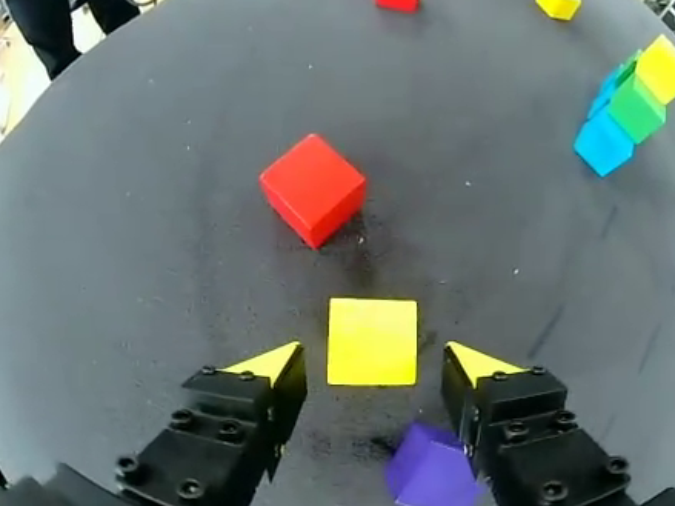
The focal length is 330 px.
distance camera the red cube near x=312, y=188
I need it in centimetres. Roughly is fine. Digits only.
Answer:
12
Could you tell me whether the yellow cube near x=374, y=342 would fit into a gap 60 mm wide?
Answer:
yes
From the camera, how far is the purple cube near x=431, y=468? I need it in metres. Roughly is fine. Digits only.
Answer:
0.09
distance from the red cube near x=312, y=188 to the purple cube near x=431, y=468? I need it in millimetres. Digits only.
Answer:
112
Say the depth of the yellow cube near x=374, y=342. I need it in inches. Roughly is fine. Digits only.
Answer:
4
